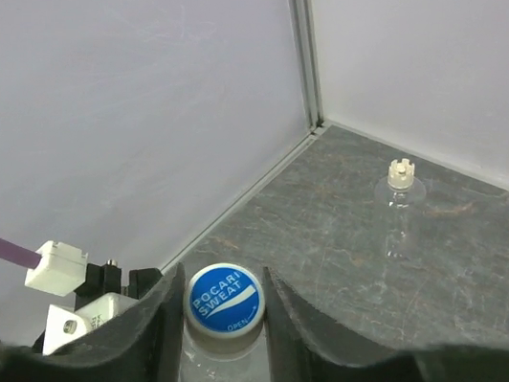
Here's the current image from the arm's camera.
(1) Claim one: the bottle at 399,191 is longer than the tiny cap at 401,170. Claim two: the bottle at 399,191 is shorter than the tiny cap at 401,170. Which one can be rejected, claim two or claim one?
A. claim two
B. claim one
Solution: A
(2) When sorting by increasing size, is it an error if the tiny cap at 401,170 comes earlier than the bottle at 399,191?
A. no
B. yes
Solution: A
